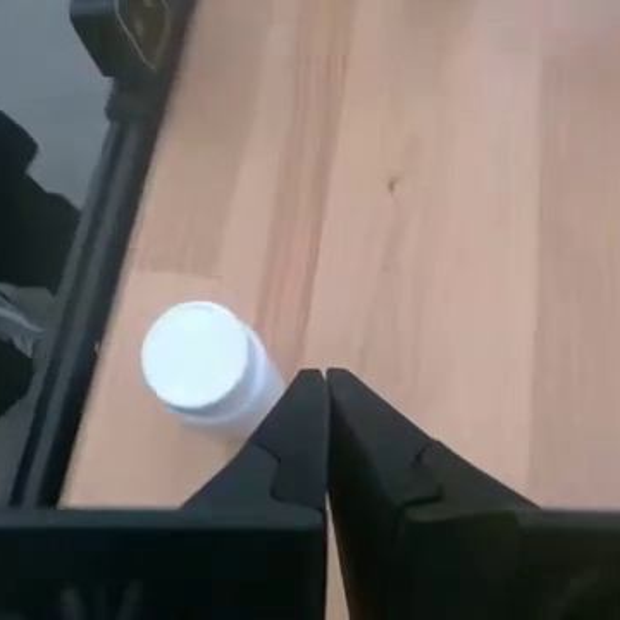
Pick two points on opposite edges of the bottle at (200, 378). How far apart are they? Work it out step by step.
Actual size ~ 3.6 cm
Opposite edges: (169, 410), (251, 329)
Size in pixels = sqrt((251 - 169)**2 + (410 - 329)**2) = 115 px
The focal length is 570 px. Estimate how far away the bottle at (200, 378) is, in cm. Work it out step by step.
Distance from the camera = focal length * actual size / size in pixels = 570 * 3.6 / 115 = 17.8 cm
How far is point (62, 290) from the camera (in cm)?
27.9
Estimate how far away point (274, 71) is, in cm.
30.3
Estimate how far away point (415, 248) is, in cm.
25.4
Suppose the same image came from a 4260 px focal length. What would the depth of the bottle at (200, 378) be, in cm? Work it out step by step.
Distance from the camera = focal length * actual size / size in pixels = 4260 * 3.6 / 115 = 133.4 cm
